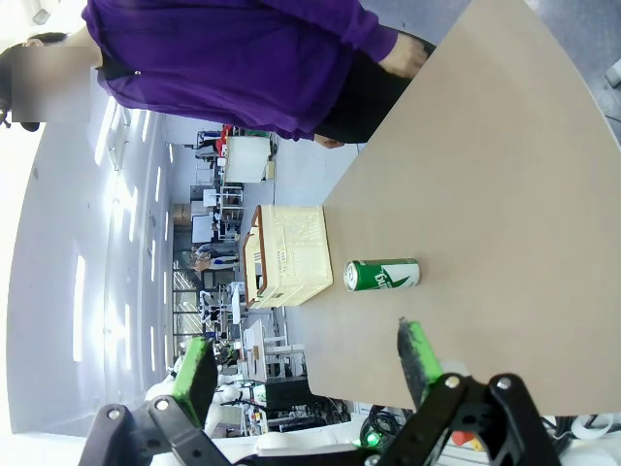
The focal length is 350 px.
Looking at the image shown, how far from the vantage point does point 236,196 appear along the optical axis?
4926 mm

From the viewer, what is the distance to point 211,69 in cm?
58.7

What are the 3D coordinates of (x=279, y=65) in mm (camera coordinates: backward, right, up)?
(-612, -48, 337)

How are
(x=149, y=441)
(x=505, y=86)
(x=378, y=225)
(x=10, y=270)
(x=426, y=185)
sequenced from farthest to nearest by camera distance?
(x=10, y=270) > (x=378, y=225) > (x=426, y=185) > (x=505, y=86) > (x=149, y=441)

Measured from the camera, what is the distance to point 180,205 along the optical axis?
15.483ft

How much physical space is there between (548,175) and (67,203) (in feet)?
11.191

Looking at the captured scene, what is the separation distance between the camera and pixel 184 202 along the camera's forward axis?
15.524ft

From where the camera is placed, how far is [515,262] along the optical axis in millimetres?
373

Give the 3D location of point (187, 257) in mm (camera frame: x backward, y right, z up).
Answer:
(-4716, -1626, -190)

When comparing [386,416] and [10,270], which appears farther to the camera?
[10,270]

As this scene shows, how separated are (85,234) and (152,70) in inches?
122.83

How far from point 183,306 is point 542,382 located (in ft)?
15.728

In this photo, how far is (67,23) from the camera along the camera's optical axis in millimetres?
2283

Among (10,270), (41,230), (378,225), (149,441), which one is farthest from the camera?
(41,230)

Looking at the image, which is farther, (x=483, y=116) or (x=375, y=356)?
(x=375, y=356)

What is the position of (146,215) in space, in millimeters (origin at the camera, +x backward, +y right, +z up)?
(-4519, -2184, 397)

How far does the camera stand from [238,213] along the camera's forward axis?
4.927 metres

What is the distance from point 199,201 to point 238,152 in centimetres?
163.6

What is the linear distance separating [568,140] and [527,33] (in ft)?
0.490

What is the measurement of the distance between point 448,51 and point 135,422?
0.577 m

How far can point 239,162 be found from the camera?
3444mm

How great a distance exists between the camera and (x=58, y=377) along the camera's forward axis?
2.252m

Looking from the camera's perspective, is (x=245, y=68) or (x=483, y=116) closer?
(x=483, y=116)
